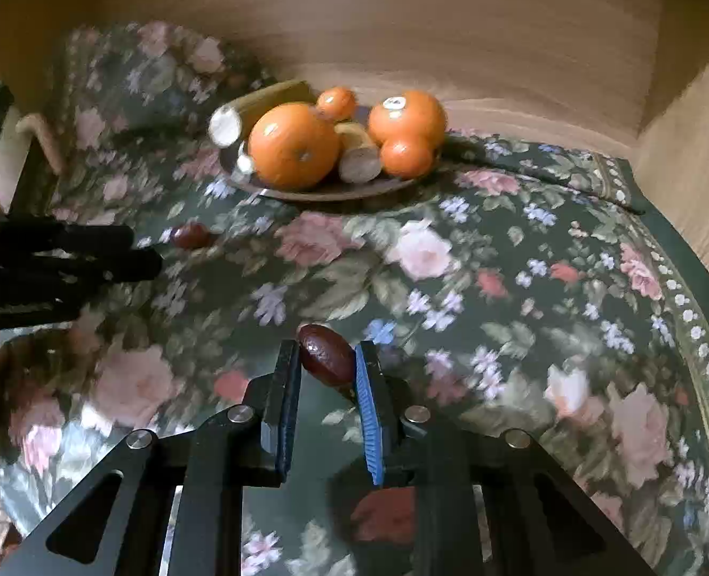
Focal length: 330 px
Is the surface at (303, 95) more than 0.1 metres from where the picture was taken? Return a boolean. True
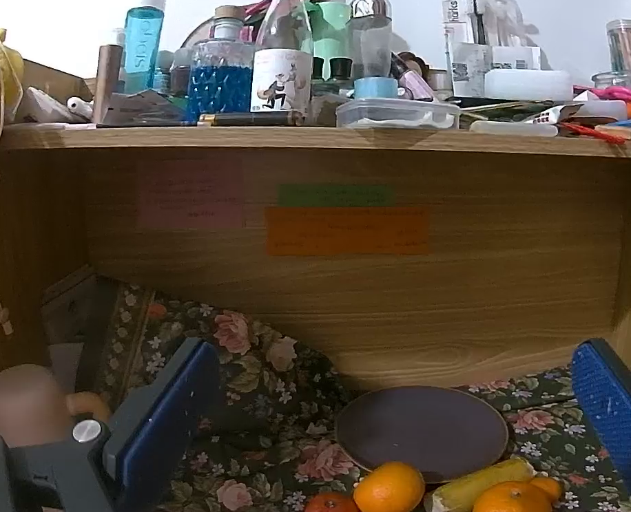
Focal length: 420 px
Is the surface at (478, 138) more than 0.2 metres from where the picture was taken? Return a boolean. True
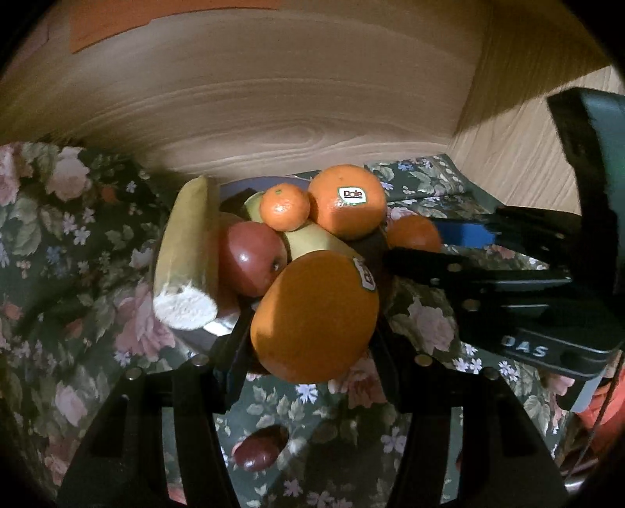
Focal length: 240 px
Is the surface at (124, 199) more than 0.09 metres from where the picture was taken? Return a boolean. True
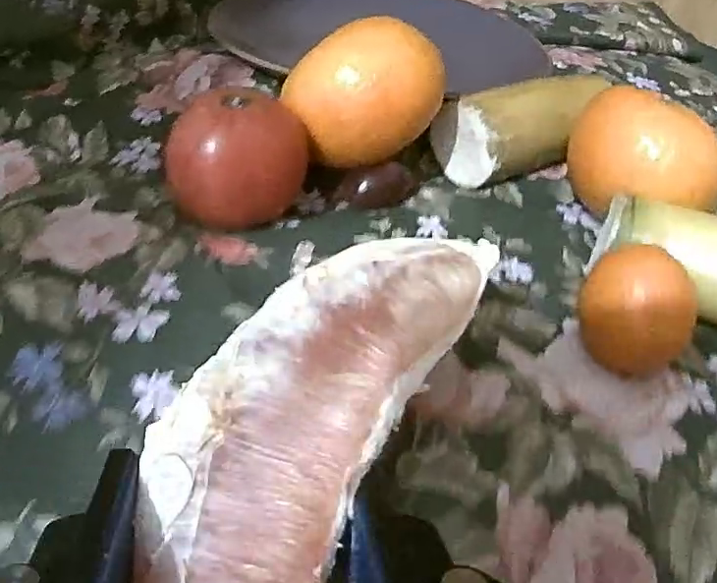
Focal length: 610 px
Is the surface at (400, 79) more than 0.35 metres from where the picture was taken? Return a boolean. False
